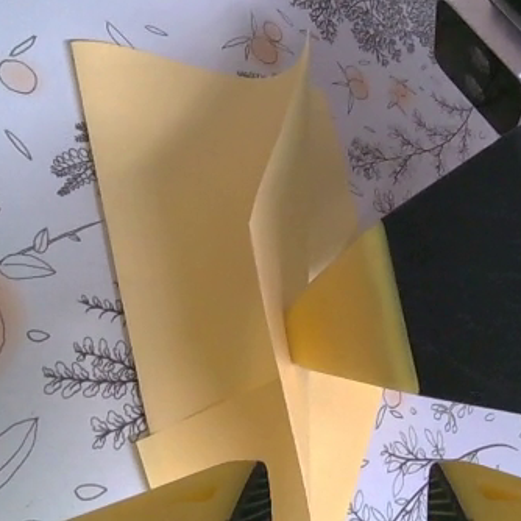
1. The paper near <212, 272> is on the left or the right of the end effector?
left
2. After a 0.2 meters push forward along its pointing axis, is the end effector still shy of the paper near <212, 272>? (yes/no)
no
